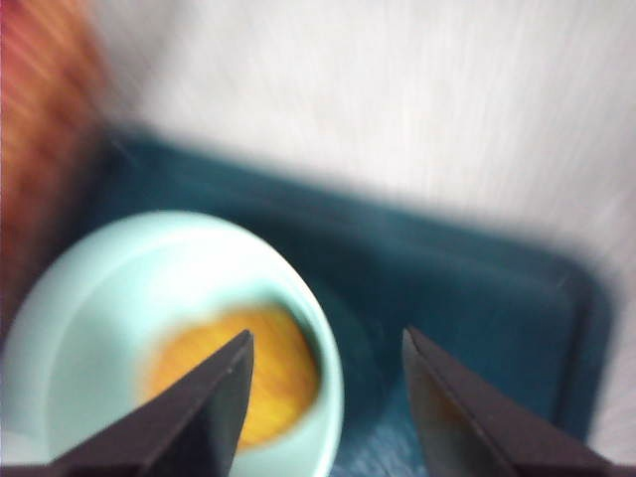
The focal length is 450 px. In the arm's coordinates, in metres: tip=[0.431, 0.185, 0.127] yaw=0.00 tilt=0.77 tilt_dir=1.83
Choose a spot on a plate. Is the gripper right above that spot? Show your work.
Plate: at (283, 288)
Going straight down, the gripper lands at: (373, 371)
Offset right in the image ≈ -0.036 m
Offset up in the image ≈ 0.033 m
Image right, in the arm's axes = (cos(yaw), sin(yaw)) = (cos(0.00), sin(0.00)) = (1.000, 0.000)
Image up, in the arm's axes = (-sin(yaw), cos(yaw)) = (0.000, 1.000)
Move = offset right × image right + offset up × image up = -0.036 × (1.000, 0.000) + 0.033 × (0.000, 1.000) = (-0.036, 0.033) m
New position = tip + move = (0.431, 0.185) + (-0.036, 0.033) = (0.395, 0.218) m
Distance to move = √((-0.036)² + 0.033²) = 0.049 m
Lined up (within 0.02 m)? 0.049 ≥ 0.02, so no
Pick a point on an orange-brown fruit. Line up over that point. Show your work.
Orange-brown fruit: at (280, 373)
Going straight down, the gripper lands at: (373, 371)
Offset right in the image ≈ -0.036 m
Offset up in the image ≈ -0.003 m
Image right, in the arm's axes = (cos(yaw), sin(yaw)) = (cos(0.00), sin(0.00)) = (1.000, 0.000)
Image up, in the arm's axes = (-sin(yaw), cos(yaw)) = (0.000, 1.000)
Move = offset right × image right + offset up × image up = -0.036 × (1.000, 0.000) + (-0.003) × (0.000, 1.000) = (-0.036, -0.003) m
New position = tip + move = (0.431, 0.185) + (-0.036, -0.003) = (0.395, 0.182) m
Distance to move = √((-0.036)² + (-0.003)²) = 0.036 m
Lined up already (within 0.02 m)? 0.036 ≥ 0.02, so no
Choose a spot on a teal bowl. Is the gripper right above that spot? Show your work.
Teal bowl: at (109, 328)
Going straight down, the gripper lands at: (373, 371)
Offset right in the image ≈ -0.108 m
Offset up in the image ≈ 0.015 m
Image right, in the arm's axes = (cos(yaw), sin(yaw)) = (cos(0.00), sin(0.00)) = (1.000, 0.000)
Image up, in the arm's axes = (-sin(yaw), cos(yaw)) = (0.000, 1.000)
Move = offset right × image right + offset up × image up = -0.108 × (1.000, 0.000) + 0.015 × (0.000, 1.000) = (-0.108, 0.015) m
New position = tip + move = (0.431, 0.185) + (-0.108, 0.015) = (0.323, 0.200) m
Distance to move = √((-0.108)² + 0.015²) = 0.109 m
Lined up (within 0.02 m)? 0.109 ≥ 0.02, so no
